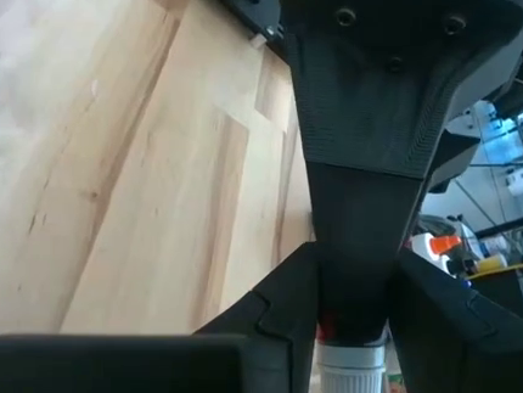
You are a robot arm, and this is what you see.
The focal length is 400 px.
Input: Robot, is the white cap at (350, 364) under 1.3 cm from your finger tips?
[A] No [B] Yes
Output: A
